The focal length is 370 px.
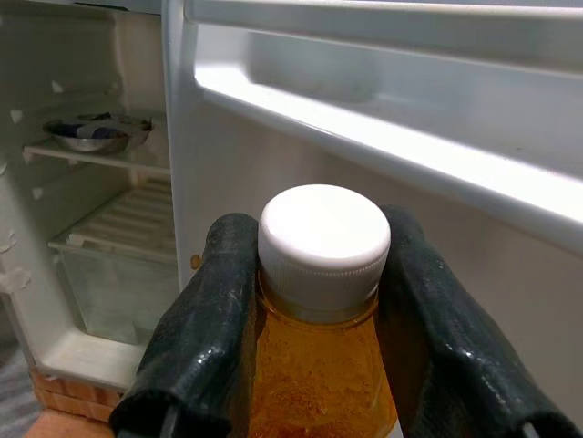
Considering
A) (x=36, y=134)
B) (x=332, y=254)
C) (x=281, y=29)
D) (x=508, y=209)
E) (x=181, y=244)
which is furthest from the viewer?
(x=36, y=134)

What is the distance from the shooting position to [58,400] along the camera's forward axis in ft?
2.505

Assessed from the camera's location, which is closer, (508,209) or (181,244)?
(508,209)

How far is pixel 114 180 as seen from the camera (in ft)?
2.632

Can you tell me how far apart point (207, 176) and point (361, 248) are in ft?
0.721

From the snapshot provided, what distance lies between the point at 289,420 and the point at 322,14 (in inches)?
5.90

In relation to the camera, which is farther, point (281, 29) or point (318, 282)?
point (281, 29)

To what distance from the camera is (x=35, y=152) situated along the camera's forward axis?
1.889 feet

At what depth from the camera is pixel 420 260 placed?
0.071 metres

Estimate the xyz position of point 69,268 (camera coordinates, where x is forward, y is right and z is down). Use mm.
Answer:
(676, -413, 99)

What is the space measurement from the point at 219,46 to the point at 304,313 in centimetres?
21.9

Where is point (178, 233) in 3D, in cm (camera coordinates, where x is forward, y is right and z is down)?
(31.2, -9.6, 1.5)

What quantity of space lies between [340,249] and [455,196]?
6.4 cm

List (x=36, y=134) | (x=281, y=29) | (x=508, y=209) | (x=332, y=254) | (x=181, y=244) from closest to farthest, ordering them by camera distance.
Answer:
(x=332, y=254) < (x=508, y=209) < (x=281, y=29) < (x=181, y=244) < (x=36, y=134)

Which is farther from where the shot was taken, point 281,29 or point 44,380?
point 44,380

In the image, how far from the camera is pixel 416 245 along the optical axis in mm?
76

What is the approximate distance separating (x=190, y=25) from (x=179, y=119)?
0.206 feet

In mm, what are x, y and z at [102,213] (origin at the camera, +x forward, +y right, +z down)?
(720, -374, -3)

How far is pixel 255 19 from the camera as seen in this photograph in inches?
7.38

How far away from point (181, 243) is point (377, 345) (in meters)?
0.256

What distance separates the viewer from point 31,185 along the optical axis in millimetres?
601

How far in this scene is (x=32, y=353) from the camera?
0.681m

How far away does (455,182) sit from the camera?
11.5 centimetres
